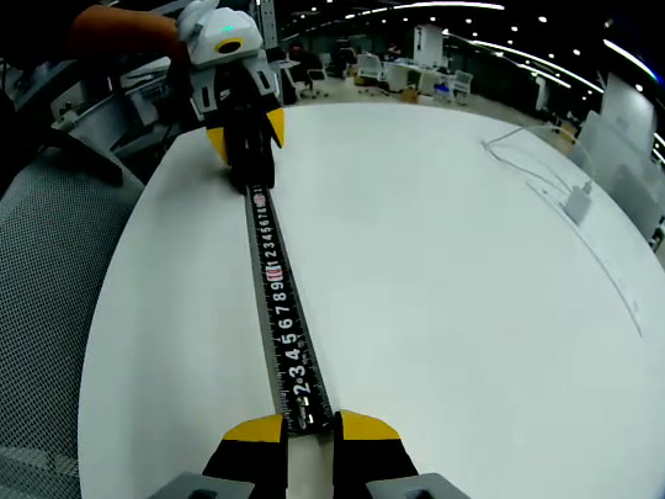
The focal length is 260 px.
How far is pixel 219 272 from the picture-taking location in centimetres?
18.6

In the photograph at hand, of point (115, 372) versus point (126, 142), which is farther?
point (126, 142)

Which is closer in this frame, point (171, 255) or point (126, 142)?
point (171, 255)

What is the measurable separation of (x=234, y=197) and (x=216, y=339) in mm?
165

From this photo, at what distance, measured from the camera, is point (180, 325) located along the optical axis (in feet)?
0.49

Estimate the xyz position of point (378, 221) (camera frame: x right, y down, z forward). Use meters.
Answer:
(0.041, -0.026, 0.230)

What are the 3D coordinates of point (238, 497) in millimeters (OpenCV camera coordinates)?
(-21, 58, 38)

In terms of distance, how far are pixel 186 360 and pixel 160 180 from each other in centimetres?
29.8

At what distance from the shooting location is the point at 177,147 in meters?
0.41

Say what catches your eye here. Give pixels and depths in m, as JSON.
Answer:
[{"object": "blade", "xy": [283, 330], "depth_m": 0.140}]

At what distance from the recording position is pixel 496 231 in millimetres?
233

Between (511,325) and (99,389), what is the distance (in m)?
0.30

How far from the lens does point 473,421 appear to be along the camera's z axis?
109 millimetres

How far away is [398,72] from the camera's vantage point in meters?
3.47

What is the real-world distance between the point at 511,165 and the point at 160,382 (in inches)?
22.05

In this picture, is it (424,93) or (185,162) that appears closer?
(185,162)

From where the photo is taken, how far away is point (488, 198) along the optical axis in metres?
0.28

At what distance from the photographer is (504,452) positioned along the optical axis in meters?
0.09
